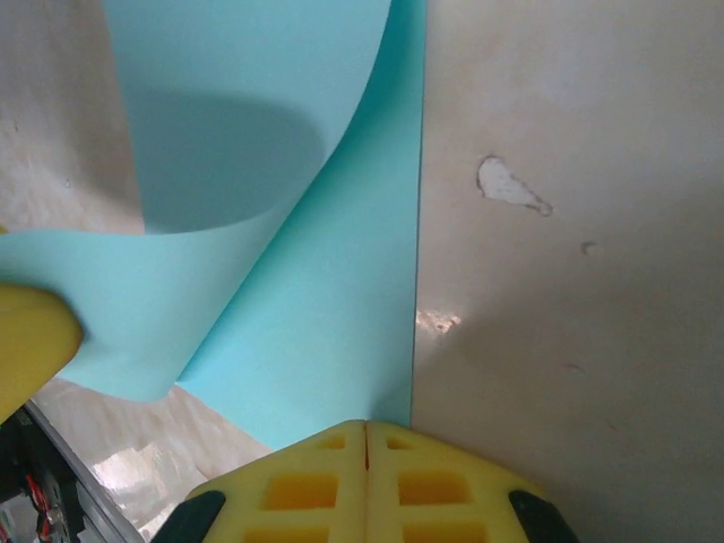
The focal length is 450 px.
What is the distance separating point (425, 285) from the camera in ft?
0.251

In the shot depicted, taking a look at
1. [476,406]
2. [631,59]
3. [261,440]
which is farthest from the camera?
[261,440]

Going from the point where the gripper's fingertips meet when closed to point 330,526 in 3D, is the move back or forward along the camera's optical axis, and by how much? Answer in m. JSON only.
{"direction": "back", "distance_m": 0.036}

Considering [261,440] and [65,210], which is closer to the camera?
[261,440]

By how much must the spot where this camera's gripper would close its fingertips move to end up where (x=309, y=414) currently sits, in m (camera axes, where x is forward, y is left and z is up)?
(0.013, 0.013, 0.002)

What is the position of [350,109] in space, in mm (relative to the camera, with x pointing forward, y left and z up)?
(77, 2, 29)

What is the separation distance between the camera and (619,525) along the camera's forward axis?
64mm

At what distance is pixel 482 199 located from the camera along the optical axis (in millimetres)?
66

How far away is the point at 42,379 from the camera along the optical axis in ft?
0.270

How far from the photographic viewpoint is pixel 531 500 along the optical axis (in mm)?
61

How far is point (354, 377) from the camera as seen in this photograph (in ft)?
0.305

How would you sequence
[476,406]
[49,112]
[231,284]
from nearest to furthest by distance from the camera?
[476,406], [231,284], [49,112]

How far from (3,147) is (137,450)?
16.7 centimetres

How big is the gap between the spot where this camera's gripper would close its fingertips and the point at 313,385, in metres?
0.018

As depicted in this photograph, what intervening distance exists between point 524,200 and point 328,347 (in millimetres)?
52

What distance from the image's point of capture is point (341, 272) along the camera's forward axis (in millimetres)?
88

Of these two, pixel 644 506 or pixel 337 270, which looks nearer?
pixel 644 506

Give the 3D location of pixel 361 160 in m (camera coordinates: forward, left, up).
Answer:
(0.079, 0.000, 0.021)

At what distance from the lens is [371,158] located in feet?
0.253

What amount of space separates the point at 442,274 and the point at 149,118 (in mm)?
98

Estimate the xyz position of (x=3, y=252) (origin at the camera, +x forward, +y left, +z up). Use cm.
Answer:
(7.5, 6.1, 0.4)

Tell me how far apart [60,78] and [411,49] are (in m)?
0.150

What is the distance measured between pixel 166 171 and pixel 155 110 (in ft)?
0.053

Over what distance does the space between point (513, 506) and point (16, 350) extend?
84 millimetres

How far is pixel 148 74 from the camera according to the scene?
11.7cm

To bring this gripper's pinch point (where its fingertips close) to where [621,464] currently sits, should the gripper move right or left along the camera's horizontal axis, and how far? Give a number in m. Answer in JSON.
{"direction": "right", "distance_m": 0.036}

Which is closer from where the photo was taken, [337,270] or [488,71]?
[488,71]
